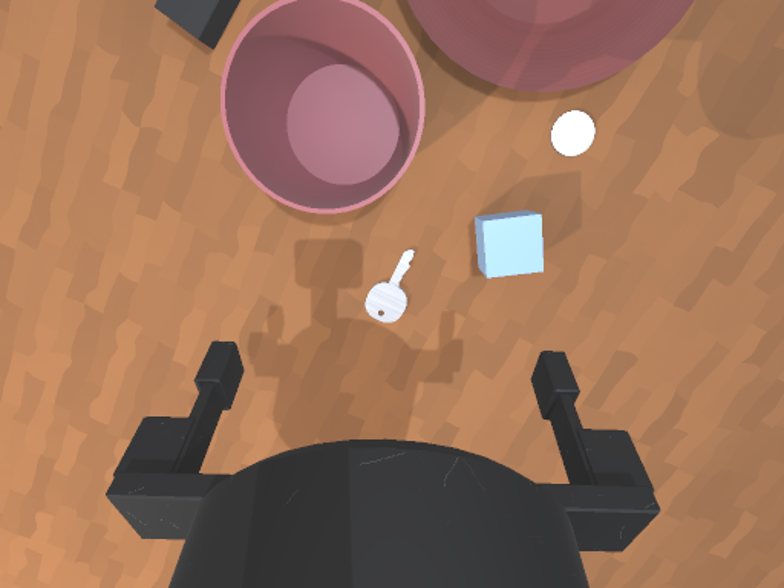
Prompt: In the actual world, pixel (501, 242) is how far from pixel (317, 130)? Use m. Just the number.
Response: 0.122

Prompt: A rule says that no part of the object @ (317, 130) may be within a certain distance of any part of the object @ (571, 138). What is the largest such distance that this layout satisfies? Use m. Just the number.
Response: 0.082

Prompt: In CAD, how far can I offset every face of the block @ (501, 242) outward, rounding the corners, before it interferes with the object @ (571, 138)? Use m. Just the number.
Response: 0.036

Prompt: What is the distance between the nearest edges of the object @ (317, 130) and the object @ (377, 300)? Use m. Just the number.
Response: 0.044

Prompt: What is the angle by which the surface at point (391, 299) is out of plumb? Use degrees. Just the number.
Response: 90

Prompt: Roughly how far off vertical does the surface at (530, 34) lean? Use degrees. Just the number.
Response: 64

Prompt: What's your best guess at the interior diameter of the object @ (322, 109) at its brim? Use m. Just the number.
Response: 0.084

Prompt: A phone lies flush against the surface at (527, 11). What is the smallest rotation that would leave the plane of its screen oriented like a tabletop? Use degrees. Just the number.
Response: 0

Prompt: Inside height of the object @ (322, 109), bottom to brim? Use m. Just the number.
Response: 0.063

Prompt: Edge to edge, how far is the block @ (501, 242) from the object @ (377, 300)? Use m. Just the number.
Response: 0.039

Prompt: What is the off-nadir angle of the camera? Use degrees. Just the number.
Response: 15

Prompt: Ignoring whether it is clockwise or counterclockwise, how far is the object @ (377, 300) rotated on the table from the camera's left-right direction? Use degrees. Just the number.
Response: 64

